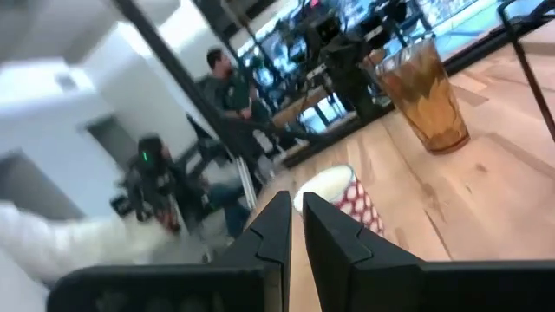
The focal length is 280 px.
the mug near [345, 195] horizontal offset from tool tip (cm; use signs: + is left)	-6.3
gripper-frame offset to the tall amber translucent tumbler (cm; count left and up and forward as positive)	[-16.9, 2.4, 29.3]
approach-axis distance from fingertips to the mug near [345, 195] (cm)	17.0
